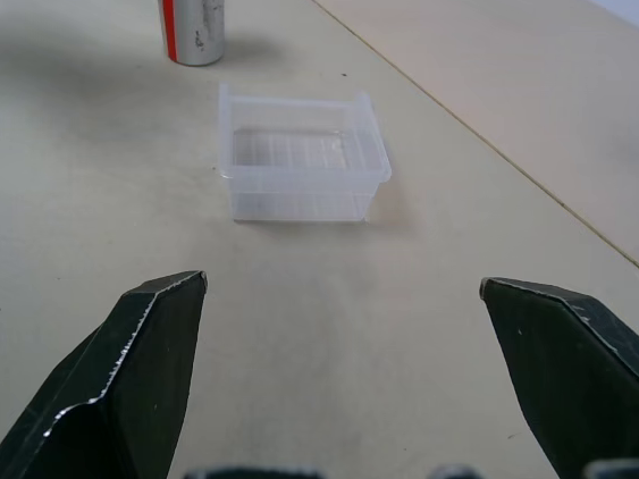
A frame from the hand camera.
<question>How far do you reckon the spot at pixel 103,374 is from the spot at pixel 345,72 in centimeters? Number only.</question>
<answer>40.2</answer>
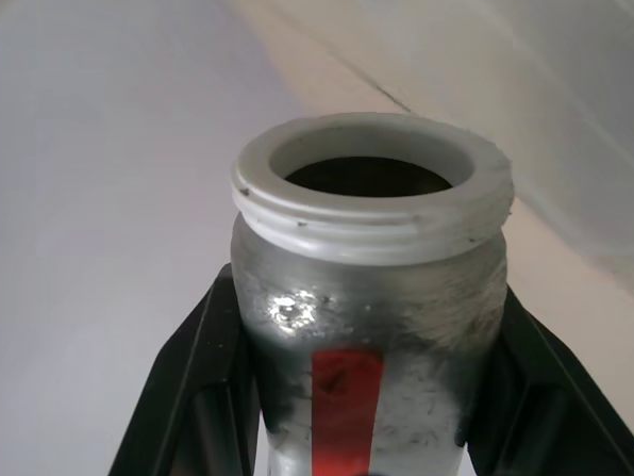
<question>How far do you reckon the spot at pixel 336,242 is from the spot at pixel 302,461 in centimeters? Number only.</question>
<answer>4.4</answer>
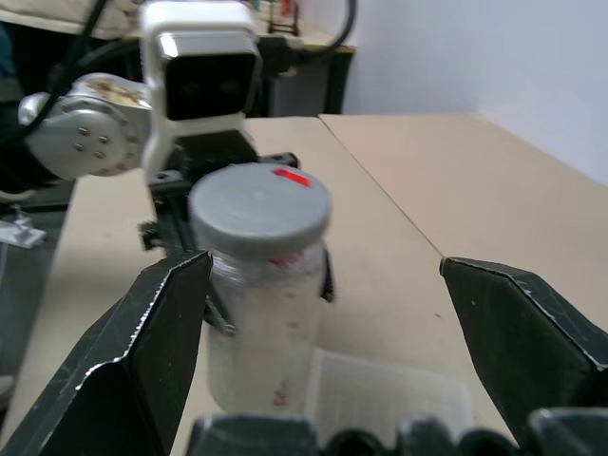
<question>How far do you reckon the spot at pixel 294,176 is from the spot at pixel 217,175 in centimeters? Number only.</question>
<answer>3.0</answer>
